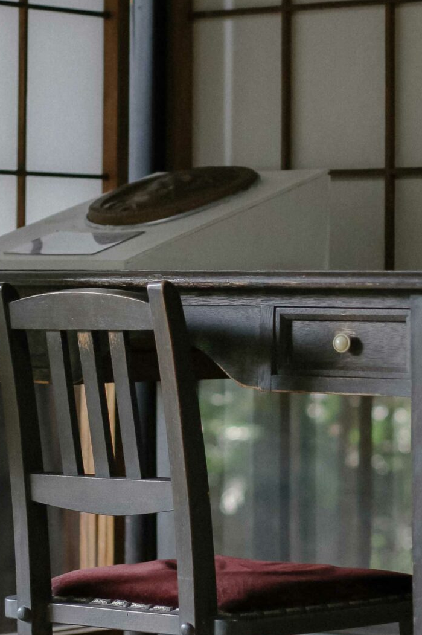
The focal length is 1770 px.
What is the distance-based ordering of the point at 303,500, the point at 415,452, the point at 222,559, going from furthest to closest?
1. the point at 303,500
2. the point at 222,559
3. the point at 415,452

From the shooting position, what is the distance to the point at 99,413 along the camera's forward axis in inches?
102

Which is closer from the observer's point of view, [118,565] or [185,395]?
[185,395]

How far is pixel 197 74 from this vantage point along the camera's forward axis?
3408 millimetres

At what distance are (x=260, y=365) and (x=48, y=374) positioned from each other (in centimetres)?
41

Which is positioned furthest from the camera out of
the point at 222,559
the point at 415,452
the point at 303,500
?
the point at 303,500

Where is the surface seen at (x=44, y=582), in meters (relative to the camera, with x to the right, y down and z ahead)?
(-0.24, 0.38, 2.55)

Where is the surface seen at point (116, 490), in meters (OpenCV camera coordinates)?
(-0.13, 0.24, 2.43)

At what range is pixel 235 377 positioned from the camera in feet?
8.07

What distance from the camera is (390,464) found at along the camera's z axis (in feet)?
10.4

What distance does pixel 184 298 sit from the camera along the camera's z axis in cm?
254

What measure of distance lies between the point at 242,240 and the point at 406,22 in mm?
617

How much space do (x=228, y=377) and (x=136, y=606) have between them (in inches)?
18.7

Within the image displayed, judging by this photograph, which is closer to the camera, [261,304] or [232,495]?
[261,304]

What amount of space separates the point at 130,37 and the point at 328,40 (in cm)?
38

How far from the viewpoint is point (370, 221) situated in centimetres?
320

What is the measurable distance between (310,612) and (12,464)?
0.48 m

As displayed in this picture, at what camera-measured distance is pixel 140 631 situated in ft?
8.19

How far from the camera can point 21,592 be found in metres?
2.56

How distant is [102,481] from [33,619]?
25 cm

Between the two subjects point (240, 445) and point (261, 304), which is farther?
point (240, 445)

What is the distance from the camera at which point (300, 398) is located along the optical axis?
10.7 feet

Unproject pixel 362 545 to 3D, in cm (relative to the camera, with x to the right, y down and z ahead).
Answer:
(28, 41, 321)
